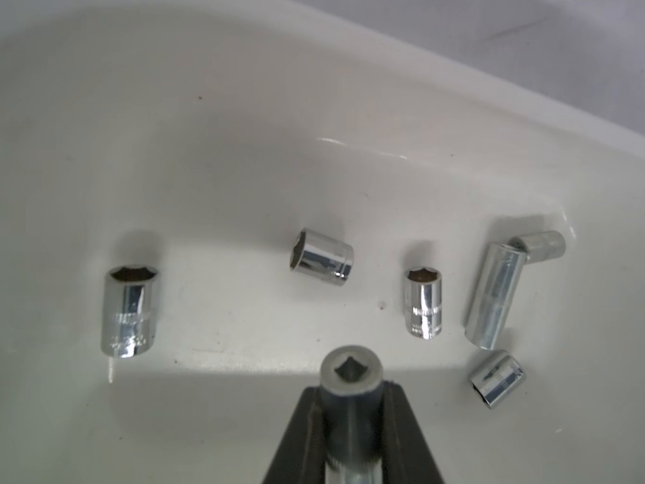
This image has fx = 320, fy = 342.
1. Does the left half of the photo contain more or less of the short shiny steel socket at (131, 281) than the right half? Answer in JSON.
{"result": "more"}
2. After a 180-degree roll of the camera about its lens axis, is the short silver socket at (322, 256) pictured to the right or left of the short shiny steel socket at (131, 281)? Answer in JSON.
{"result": "left"}
